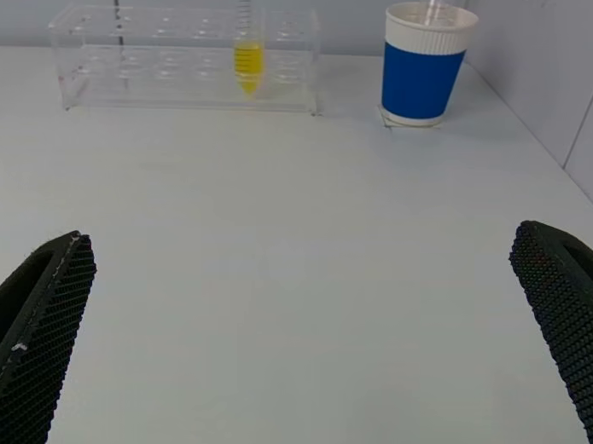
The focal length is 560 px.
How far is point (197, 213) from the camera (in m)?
0.383
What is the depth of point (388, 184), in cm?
42.0
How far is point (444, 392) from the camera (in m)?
0.266
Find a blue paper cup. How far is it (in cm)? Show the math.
Location: (424, 48)
Edges: (425, 126), (431, 24)
Span in pixels = √((431 - 425)² + (126 - 24)²) = 102 px
Actual span ≈ 9.0 cm
Depth = focal length · actual span / span in pixels = 560 · 9.0 / 102 = 49.4 cm
